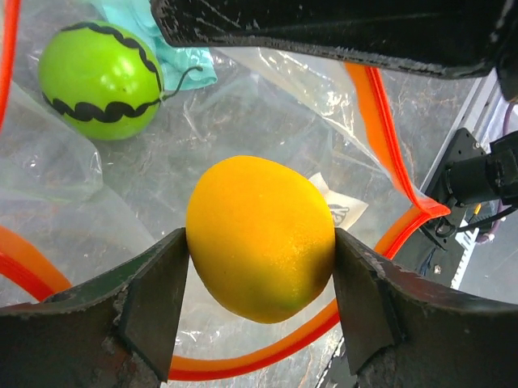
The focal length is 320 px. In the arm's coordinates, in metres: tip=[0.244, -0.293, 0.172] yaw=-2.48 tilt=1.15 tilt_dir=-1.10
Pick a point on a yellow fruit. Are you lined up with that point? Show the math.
Yellow fruit: at (259, 218)
Where the gripper would land if lowered vertically: (258, 234)
Error right in the picture ≈ -0.012 m
Error up in the picture ≈ 0.003 m
Picture right, in the arm's axes = (cos(yaw), sin(yaw)) = (cos(-2.48), sin(-2.48)) = (-0.789, -0.614)
Picture up, in the arm's axes = (-sin(yaw), cos(yaw)) = (0.614, -0.789)
Move = error right × picture right + error up × picture up = -0.012 × (-0.789, -0.614) + 0.003 × (0.614, -0.789) = (0.011, 0.005) m
Goal = tip + move = (0.244, -0.293) + (0.011, 0.005) = (0.255, -0.288) m
Length of the move = √(0.011² + 0.005²) = 0.012 m
Lined up (within 0.02 m)? 0.012 < 0.02, so yes
